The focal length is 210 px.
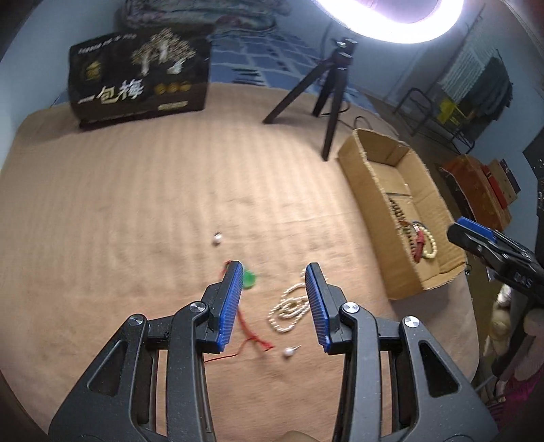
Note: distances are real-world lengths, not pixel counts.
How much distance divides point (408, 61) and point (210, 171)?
2165 millimetres

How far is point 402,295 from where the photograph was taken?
20.5 cm

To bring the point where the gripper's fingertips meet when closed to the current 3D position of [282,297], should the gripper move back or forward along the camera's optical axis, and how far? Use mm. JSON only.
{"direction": "forward", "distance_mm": 68}

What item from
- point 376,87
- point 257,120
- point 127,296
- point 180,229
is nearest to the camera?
point 127,296

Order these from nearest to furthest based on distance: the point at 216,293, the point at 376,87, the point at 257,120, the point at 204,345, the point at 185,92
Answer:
the point at 204,345 < the point at 216,293 < the point at 185,92 < the point at 257,120 < the point at 376,87

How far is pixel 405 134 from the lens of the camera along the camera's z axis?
4.589 ft

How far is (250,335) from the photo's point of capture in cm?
17.0

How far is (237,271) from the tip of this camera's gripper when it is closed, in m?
0.03

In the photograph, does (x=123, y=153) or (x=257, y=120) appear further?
(x=257, y=120)

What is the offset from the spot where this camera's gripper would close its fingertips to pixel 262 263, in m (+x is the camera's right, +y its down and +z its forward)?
(-0.010, 0.015, 0.082)

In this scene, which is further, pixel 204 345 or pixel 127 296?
pixel 127 296

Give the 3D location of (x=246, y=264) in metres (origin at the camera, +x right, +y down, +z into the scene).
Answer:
(-0.027, 0.051, 0.207)

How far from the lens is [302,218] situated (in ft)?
0.84

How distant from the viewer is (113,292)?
0.489 ft

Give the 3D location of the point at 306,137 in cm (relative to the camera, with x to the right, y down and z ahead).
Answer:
(5.9, -13.6, 34.9)

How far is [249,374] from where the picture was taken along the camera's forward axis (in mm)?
150

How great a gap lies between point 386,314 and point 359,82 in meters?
1.96

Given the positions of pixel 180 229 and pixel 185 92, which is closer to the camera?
pixel 180 229

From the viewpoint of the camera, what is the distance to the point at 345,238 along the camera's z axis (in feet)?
0.85

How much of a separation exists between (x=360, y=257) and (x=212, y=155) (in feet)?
0.78

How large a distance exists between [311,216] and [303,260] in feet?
0.20

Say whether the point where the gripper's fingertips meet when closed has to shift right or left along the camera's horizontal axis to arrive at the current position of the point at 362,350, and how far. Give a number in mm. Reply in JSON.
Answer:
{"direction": "right", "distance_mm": 30}

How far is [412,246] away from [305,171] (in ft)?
0.68

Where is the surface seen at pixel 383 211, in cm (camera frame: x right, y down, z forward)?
(13.6, -0.4, 23.2)

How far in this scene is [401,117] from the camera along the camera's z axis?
1.60 m

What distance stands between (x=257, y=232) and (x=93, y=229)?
192mm

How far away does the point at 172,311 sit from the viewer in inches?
6.39
